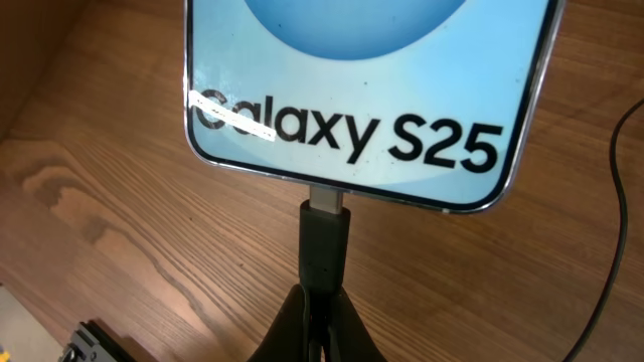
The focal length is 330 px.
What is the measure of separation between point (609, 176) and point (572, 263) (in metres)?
0.10

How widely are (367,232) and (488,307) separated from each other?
5.67 inches

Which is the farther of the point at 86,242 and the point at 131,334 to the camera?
the point at 86,242

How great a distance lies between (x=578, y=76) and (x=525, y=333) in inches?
11.02

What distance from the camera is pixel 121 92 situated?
1.819 ft

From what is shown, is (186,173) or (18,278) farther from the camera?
(18,278)

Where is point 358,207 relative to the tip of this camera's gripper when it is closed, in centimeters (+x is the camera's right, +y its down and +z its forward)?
(4.8, -0.2, 29.7)

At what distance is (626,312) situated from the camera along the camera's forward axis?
299mm

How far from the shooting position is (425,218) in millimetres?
367

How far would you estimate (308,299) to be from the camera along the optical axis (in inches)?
3.30

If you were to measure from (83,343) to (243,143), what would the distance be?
0.53m

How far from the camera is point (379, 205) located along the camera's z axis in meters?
0.39

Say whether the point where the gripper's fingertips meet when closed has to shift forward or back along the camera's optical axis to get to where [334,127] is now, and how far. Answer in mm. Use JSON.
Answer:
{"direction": "back", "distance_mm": 40}

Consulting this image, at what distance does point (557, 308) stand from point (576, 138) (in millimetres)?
176

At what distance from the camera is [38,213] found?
1.782 feet

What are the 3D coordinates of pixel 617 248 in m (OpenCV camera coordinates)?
(0.287, 0.066, 0.311)

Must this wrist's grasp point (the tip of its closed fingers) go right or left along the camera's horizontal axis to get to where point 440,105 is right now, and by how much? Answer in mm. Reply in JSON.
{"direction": "right", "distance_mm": 18}

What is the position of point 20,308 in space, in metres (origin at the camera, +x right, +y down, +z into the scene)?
(-0.468, 0.201, 0.509)

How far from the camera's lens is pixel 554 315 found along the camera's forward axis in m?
0.31

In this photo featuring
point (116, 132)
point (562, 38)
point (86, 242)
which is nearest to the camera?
point (562, 38)

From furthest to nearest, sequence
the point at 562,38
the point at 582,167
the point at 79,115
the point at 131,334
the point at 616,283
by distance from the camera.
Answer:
the point at 79,115 > the point at 131,334 > the point at 562,38 > the point at 582,167 > the point at 616,283

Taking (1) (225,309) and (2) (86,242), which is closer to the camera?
(1) (225,309)

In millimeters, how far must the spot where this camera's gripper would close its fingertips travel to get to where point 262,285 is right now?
331

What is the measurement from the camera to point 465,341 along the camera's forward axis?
0.33m

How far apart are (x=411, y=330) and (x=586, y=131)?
28.1 centimetres

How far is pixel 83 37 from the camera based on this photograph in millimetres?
618

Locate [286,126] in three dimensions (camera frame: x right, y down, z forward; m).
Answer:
(-0.006, -0.009, 0.057)
